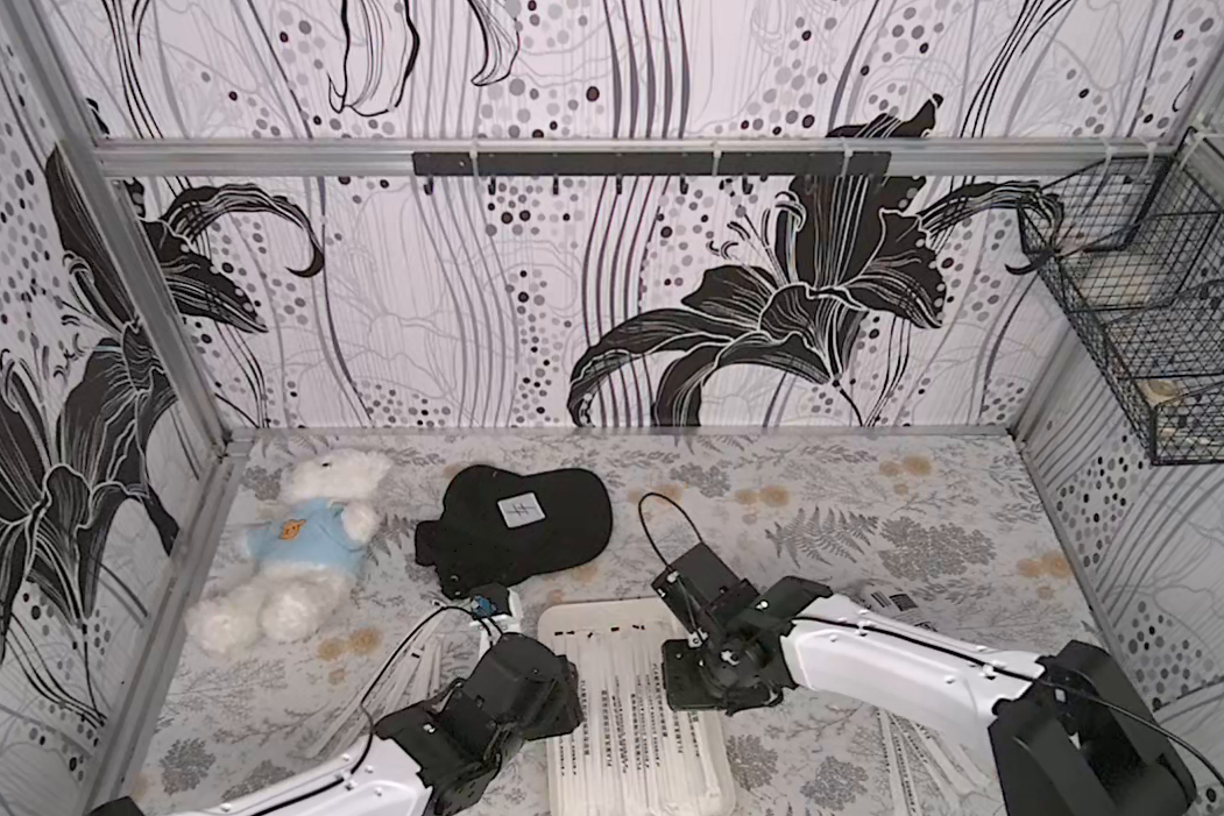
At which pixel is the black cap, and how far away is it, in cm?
(494, 526), 108.7 cm
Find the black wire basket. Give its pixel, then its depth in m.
(1212, 312), 0.906 m
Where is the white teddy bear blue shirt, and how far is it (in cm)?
(306, 552), 101.8 cm
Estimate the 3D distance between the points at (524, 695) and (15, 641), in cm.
54.8
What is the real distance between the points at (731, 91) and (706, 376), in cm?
40.0
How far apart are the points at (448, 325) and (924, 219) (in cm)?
61.2
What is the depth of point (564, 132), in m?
0.940
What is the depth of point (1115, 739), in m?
0.517
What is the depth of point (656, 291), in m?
1.109
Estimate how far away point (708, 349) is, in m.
1.185
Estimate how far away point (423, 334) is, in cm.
115.4
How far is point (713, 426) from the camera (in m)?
1.274
